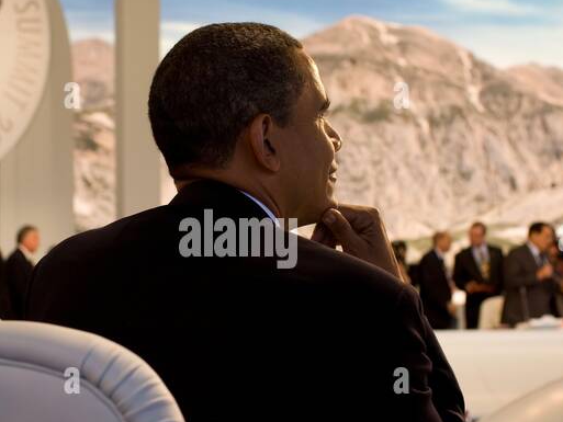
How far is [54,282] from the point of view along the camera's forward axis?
111 cm

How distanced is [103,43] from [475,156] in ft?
13.3

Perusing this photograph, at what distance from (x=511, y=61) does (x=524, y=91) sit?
0.33m

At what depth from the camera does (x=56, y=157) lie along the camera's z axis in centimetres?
1009

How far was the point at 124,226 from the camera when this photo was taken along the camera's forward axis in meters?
1.12

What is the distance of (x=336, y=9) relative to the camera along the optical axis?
40.0 ft

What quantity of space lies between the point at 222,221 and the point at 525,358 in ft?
9.81

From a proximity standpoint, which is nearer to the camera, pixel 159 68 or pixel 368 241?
pixel 159 68

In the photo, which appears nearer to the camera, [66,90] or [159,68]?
[159,68]

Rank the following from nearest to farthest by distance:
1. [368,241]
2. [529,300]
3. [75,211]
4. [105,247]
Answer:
1. [105,247]
2. [368,241]
3. [529,300]
4. [75,211]

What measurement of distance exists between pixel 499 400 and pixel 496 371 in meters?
0.11

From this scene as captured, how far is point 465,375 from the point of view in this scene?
13.0 feet

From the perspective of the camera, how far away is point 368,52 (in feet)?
40.6

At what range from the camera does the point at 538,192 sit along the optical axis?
12.6m

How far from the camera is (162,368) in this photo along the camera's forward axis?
98 cm

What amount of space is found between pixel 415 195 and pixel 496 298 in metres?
3.09

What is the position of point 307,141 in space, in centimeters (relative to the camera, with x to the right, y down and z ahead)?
(3, -7, 126)

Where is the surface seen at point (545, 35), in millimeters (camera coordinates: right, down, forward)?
(2686, -1776, 12401)

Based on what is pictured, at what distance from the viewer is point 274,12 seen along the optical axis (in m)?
12.1

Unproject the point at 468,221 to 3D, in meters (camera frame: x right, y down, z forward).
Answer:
(1.95, 0.12, 12.60)

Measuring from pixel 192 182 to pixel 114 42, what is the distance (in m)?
8.96

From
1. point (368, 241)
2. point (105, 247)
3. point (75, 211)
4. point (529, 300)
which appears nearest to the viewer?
point (105, 247)

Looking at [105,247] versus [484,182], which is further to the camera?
[484,182]
